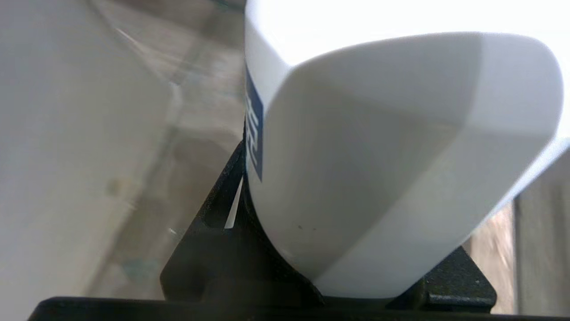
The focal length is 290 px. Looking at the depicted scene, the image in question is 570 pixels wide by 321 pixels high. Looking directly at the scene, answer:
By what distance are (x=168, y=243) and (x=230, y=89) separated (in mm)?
180

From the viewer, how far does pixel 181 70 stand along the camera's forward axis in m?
0.329

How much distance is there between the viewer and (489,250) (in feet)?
0.878

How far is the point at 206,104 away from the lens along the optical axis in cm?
32.1

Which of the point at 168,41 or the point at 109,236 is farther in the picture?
the point at 168,41

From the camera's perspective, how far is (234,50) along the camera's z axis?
355 millimetres

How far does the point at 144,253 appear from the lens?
0.832 ft

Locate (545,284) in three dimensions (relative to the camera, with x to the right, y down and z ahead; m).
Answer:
(0.271, 0.129, 0.297)

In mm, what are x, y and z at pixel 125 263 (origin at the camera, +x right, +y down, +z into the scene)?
(-141, 89, 248)

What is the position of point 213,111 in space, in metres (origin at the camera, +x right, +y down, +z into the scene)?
(-0.082, -0.056, 0.321)

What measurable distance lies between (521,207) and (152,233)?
371mm

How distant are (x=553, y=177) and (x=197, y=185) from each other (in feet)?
1.398

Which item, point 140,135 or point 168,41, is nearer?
point 140,135

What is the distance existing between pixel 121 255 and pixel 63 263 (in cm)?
5.2

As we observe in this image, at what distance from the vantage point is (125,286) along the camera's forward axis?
242mm

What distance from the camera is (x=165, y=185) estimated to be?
280 millimetres

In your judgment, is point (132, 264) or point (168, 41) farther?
point (168, 41)

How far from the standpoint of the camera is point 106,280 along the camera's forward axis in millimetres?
241

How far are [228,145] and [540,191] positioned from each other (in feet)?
1.204

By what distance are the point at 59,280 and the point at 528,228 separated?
0.426 metres

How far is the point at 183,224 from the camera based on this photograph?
270mm
